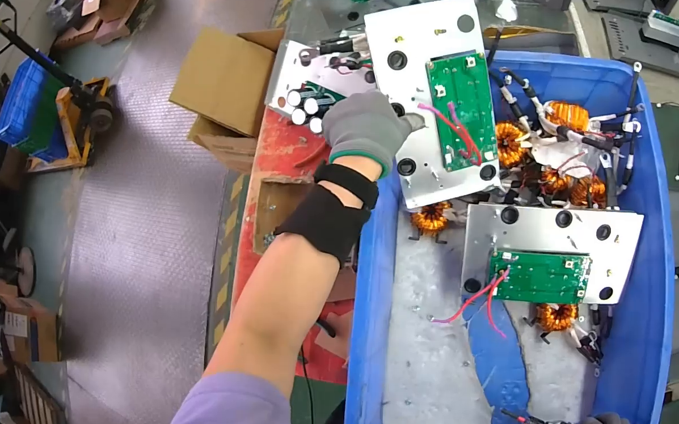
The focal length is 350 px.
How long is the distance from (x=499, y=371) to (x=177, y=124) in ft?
6.557

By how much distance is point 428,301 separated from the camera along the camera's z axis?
22.02 inches

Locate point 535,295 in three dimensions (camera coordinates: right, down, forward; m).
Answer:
(0.283, 0.134, 0.447)

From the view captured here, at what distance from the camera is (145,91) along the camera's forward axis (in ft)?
6.630

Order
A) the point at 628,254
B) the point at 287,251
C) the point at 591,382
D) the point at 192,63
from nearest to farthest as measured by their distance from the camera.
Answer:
the point at 287,251 → the point at 628,254 → the point at 591,382 → the point at 192,63

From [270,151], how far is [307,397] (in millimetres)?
487

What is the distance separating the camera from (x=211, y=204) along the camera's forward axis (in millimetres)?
1678

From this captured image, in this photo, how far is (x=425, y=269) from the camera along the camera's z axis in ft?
1.877

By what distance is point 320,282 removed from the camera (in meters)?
0.319

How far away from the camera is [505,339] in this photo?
511 millimetres

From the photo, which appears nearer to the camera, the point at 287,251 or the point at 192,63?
the point at 287,251

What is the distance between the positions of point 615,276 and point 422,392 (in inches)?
14.31

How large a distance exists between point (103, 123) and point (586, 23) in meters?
2.701

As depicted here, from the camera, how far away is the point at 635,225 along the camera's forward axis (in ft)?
1.196

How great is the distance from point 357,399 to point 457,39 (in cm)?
46.4

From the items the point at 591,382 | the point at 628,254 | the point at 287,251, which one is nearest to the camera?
the point at 287,251

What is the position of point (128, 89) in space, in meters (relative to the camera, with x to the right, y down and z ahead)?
(-1.562, -0.814, 2.065)

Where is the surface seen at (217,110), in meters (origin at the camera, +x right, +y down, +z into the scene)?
(-0.376, -0.294, 0.976)

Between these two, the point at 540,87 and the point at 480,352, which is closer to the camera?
the point at 540,87

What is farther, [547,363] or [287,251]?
[547,363]

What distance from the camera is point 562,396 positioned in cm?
44.6

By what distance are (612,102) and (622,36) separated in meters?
0.309

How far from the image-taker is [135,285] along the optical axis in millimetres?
1701
